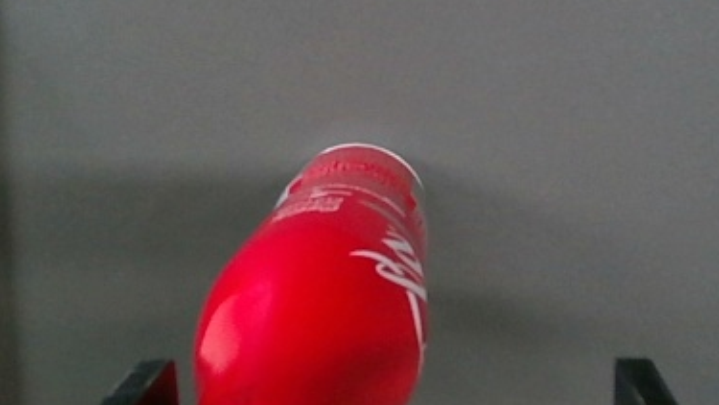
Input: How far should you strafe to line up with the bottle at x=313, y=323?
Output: left by 12 millimetres
